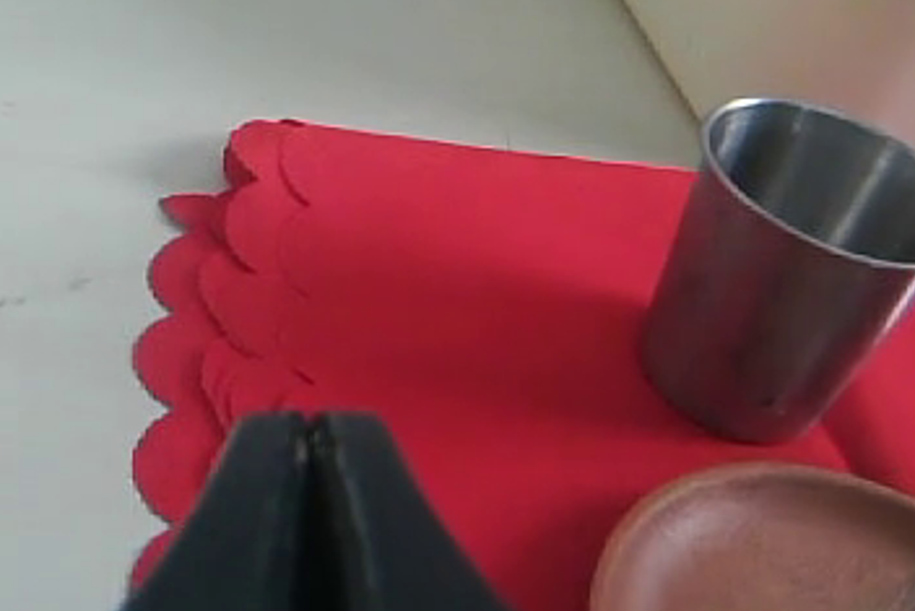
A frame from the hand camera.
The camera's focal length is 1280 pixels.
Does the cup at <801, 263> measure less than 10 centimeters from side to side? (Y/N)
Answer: Y.
